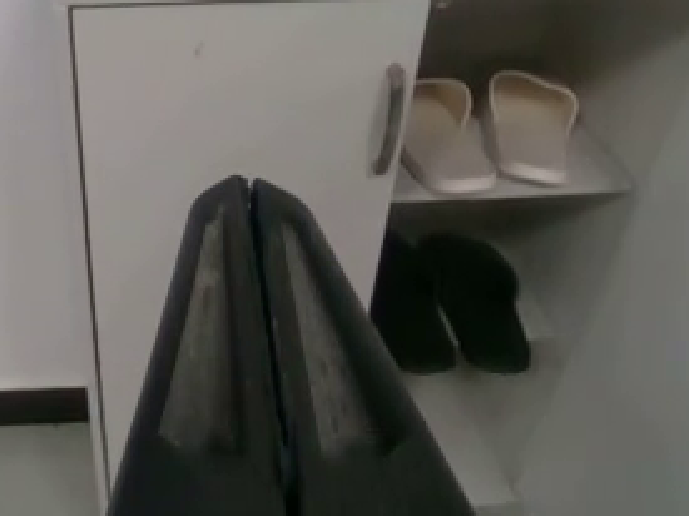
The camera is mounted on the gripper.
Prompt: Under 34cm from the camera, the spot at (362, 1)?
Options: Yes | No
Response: No

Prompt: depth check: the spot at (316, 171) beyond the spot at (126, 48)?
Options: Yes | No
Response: Yes

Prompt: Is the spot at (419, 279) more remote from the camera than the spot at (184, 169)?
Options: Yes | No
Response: Yes

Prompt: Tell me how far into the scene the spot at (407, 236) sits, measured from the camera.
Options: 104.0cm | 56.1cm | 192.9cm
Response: 104.0cm

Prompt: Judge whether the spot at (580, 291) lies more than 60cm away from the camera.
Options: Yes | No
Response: Yes

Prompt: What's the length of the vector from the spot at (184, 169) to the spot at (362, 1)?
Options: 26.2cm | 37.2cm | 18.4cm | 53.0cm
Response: 18.4cm

